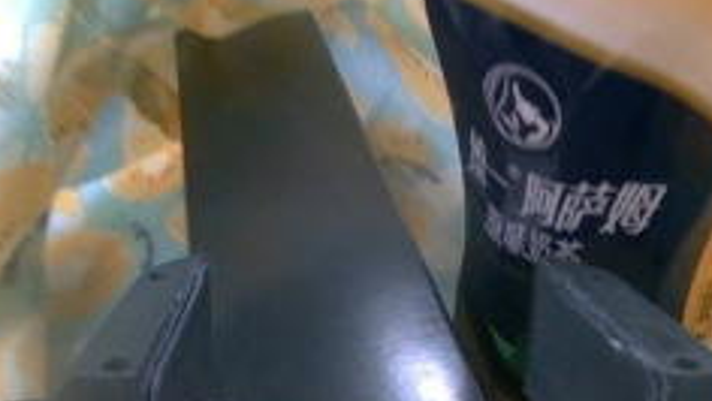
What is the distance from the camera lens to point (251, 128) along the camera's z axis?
6.60 inches

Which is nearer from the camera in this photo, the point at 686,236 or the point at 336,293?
the point at 686,236

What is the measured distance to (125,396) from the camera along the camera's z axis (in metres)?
0.067

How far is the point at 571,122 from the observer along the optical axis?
8.6 cm

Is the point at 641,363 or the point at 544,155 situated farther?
the point at 544,155

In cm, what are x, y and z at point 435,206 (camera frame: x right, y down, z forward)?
(2.5, 0.2, 20.9)

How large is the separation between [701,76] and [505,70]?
0.022 metres

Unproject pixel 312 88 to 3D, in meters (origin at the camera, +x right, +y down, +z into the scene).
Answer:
(-0.012, -0.029, 0.174)

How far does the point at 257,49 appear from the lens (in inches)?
7.51

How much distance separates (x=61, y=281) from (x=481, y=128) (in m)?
0.170

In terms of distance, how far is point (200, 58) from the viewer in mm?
193

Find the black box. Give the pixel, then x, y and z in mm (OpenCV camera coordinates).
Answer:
(321, 278), at (-7, 16, 130)

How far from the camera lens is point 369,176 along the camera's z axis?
5.83 inches

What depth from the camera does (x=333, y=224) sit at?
140mm

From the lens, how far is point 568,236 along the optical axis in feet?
0.308

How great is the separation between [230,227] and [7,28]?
0.205ft

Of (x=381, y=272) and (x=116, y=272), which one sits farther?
(x=116, y=272)

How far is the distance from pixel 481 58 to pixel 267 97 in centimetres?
9.5
